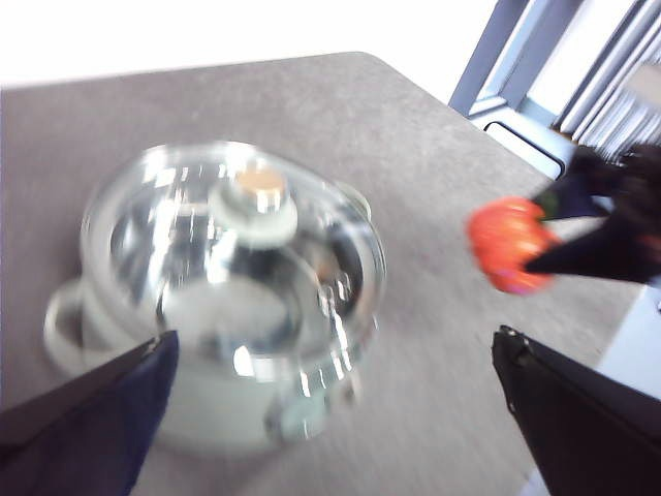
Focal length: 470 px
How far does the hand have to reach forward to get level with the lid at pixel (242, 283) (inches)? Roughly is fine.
14 inches
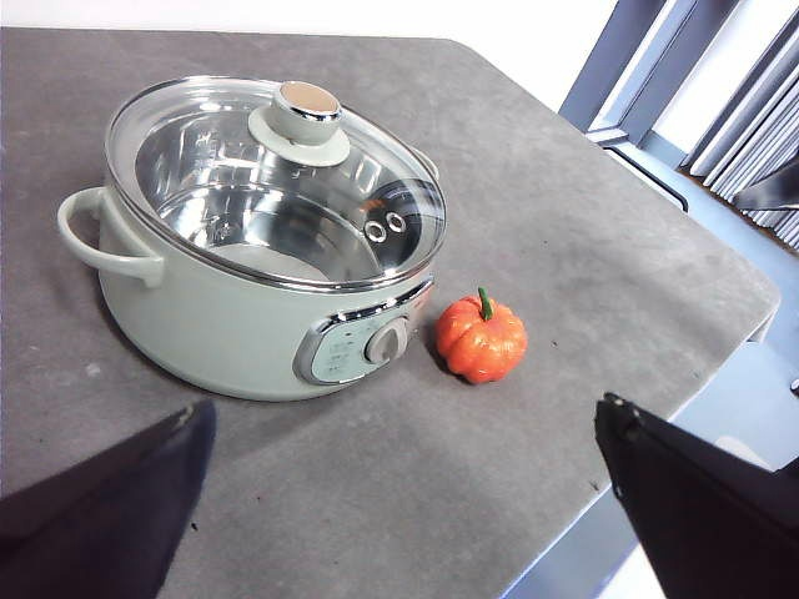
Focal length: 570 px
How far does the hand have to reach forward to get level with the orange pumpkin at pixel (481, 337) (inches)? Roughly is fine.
13 inches
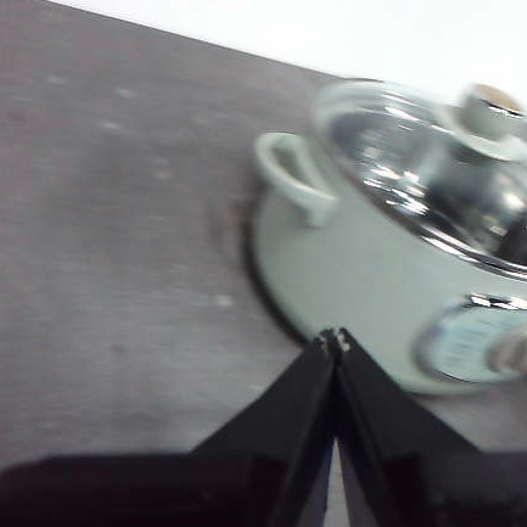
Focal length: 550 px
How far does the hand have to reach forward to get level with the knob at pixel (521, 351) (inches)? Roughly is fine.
7 inches
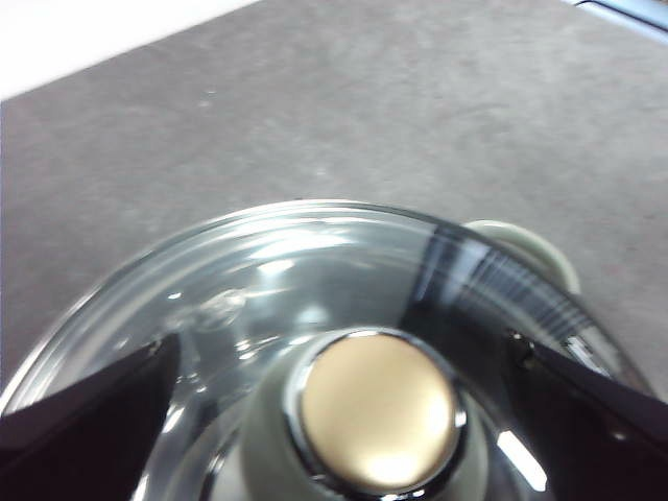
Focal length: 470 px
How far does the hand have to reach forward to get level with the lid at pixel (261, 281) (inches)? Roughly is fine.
3 inches
